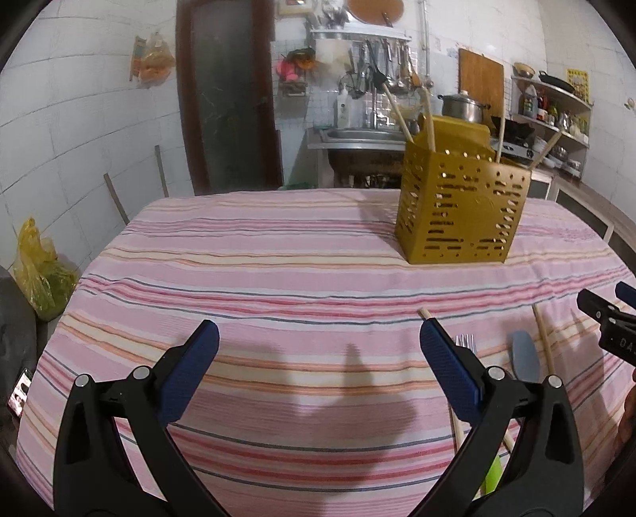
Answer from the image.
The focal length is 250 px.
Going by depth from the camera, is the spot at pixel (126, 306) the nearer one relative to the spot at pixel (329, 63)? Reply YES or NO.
YES
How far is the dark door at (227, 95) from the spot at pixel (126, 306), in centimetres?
Roughly 150.0 centimetres.
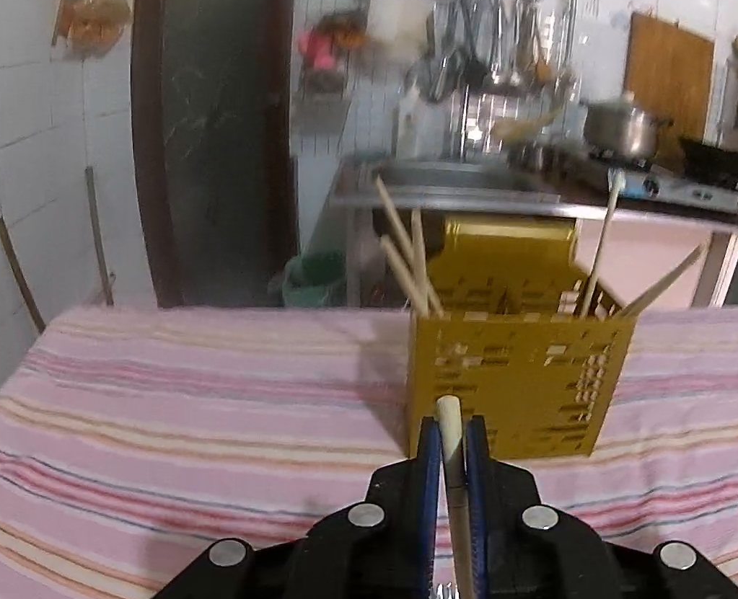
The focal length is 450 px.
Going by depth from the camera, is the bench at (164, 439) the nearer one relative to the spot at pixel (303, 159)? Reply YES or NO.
YES
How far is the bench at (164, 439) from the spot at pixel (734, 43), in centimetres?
Roughly 227.3 centimetres.
